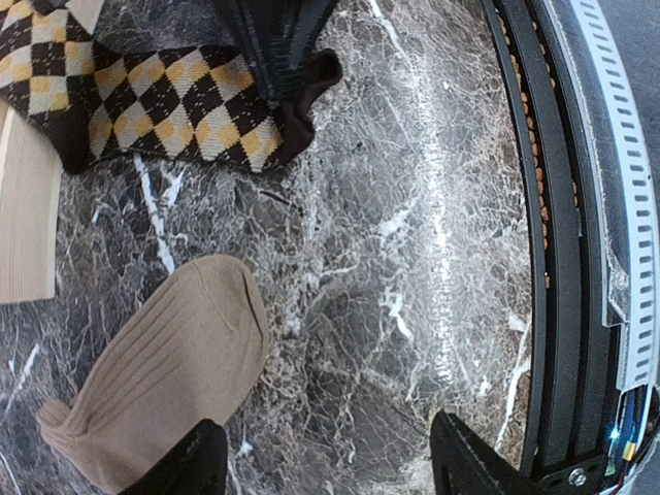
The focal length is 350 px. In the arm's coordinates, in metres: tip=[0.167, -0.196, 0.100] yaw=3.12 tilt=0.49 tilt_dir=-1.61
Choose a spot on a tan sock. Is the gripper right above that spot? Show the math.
Tan sock: pixel (184, 363)
Where the gripper would land: (327, 362)
Error right in the picture ≈ -0.068 m
Error up in the picture ≈ 0.005 m
Picture right, in the arm's axes = (cos(yaw), sin(yaw)) = (cos(3.12), sin(3.12)) = (-1.000, 0.022)
Picture up, in the arm's axes = (-sin(yaw), cos(yaw)) = (-0.022, -1.000)
Move = error right * picture right + error up * picture up = -0.068 * (-1.000, 0.022) + 0.005 * (-0.022, -1.000) = (0.068, -0.006) m
Target = tip + move = (0.167, -0.196) + (0.068, -0.006) = (0.235, -0.202) m
Distance to move = sqrt(0.068^2 + (-0.006)^2) = 0.068 m
Lined up (within 0.02 m)? 0.068 >= 0.02, so no
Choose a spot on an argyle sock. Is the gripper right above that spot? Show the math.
Argyle sock: pixel (182, 103)
Where the gripper would land: (327, 362)
Error right in the picture ≈ -0.079 m
Error up in the picture ≈ 0.143 m
Picture right, in the arm's axes = (cos(yaw), sin(yaw)) = (cos(3.12), sin(3.12)) = (-1.000, 0.022)
Picture up, in the arm's axes = (-sin(yaw), cos(yaw)) = (-0.022, -1.000)
Move = error right * picture right + error up * picture up = -0.079 * (-1.000, 0.022) + 0.143 * (-0.022, -1.000) = (0.076, -0.145) m
Target = tip + move = (0.167, -0.196) + (0.076, -0.145) = (0.243, -0.341) m
Distance to move = sqrt(0.076^2 + (-0.145)^2) = 0.164 m
Lined up (within 0.02 m)? 0.164 >= 0.02, so no
